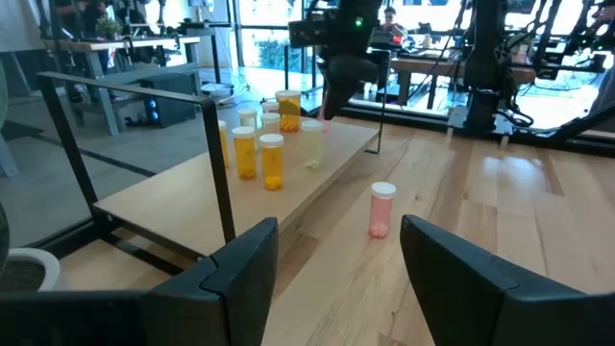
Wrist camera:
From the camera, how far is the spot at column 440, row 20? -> 113.6 inches.
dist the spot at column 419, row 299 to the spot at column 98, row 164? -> 119.1 inches.
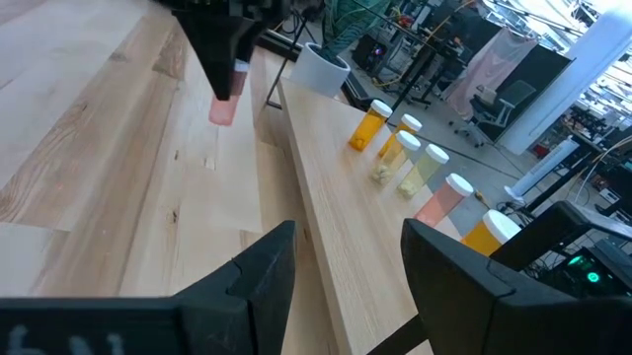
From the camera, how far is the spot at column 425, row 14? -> 146.2 inches.
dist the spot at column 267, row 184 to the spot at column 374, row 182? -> 4.7 inches.
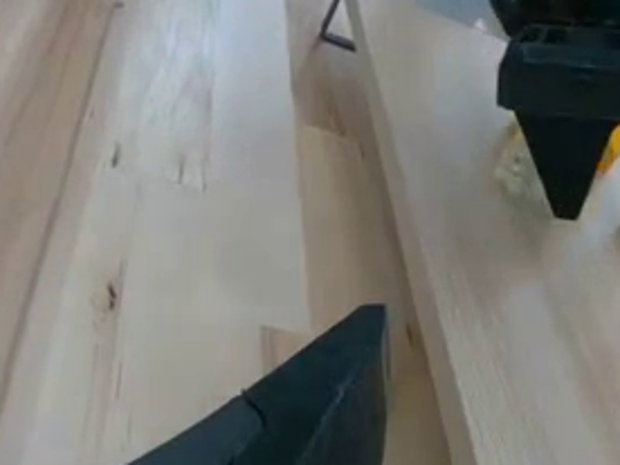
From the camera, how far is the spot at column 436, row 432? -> 10.7 inches.
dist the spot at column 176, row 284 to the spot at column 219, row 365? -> 1.5 inches.
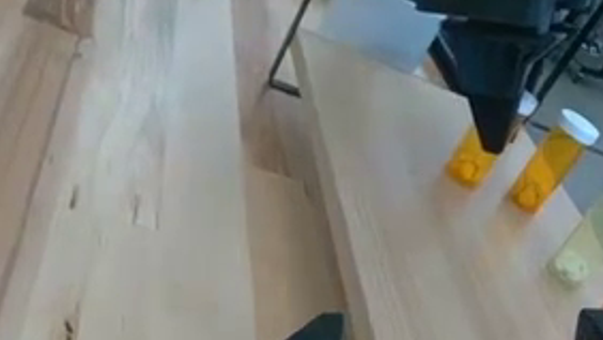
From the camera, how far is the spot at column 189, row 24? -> 21.0 inches.
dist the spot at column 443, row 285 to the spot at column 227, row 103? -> 8.4 inches.
